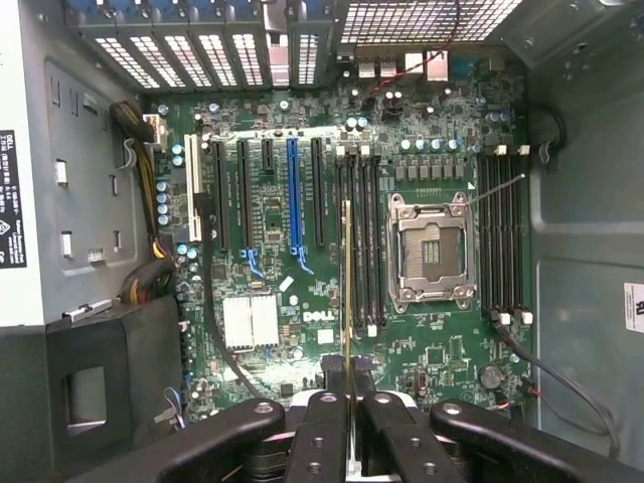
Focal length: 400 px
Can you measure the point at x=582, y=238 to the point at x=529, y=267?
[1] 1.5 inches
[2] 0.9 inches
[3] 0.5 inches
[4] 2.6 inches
4

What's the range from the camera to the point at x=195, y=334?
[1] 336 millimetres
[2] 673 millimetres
1

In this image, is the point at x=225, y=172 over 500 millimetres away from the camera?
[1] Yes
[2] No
2

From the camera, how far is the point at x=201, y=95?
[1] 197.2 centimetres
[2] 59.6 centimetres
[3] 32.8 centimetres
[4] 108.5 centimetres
3

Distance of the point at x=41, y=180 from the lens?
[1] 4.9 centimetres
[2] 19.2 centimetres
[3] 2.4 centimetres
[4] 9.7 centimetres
2

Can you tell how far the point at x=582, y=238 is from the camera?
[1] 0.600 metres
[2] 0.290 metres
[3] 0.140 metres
2

